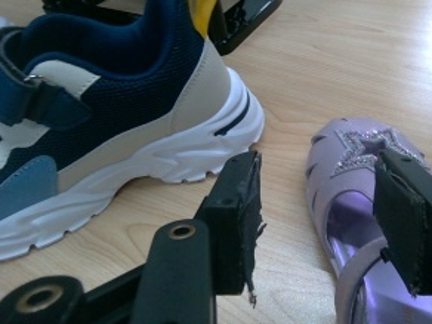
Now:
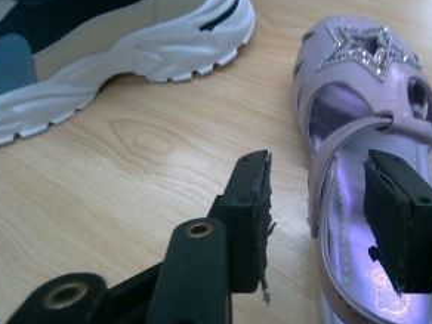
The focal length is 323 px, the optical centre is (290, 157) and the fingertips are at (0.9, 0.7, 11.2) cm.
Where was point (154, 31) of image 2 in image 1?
[172, 140]
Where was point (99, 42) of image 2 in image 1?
[120, 153]
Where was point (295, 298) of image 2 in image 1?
out of view
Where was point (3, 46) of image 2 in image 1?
[32, 167]
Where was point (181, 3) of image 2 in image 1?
[198, 114]
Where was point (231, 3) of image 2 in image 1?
[242, 108]
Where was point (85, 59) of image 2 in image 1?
[104, 169]
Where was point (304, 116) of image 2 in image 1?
[320, 219]
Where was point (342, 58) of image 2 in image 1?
[354, 165]
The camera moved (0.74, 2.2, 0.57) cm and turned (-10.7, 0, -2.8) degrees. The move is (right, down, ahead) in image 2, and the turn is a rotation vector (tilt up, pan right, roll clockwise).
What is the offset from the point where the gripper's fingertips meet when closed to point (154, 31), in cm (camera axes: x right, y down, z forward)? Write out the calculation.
Match in image 1: (172, 140)
Lens distortion: small
Without the rotation = (172, 140) rotated by (10.7, 0, 2.8) degrees = (171, 72)
Disparity in y = 72 - 31 = 41 px
Pixels from centre = 72 - 157 = -85 px
Depth = (focal length * move down - pixels from centre * move ahead) / disparity = (323 * 2.2 - (-85) * 0.57) / 41 = (710.6 - (-48.45)) / 41 = 759.05 / 41 = 18.5 cm
Right of the camera = (x - centre x) * depth / focal length = (154 - 290) * 18.5 / 323 = -7.8 cm
Down from the camera = (y - centre y) * depth / focal length = (31 - 157) * 18.5 / 323 = -7.2 cm
Offset = (right, down, depth) - fingertips = (-7.8, -7.2, 18.5) - (0.9, 0.7, 11.2) = (-8.7, -7.9, 7.3) cm
Is that point where the fingertips would close? no
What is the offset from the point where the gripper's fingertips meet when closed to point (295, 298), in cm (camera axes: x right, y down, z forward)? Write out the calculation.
Match in image 1: out of view, so can't triangulate
Depth ~ 14.1 cm
Right of the camera = (x - centre x) * depth / focal length = (295 - 290) * 14.1 / 323 = 0.2 cm
Down from the camera = (y - centre y) * depth / focal length = (298 - 157) * 14.1 / 323 = 6.2 cm
Offset = (right, down, depth) - fingertips = (0.2, 6.2, 14.1) - (0.9, 0.7, 11.2) = (-0.7, 5.5, 2.9) cm
Is that point where the fingertips would close? no
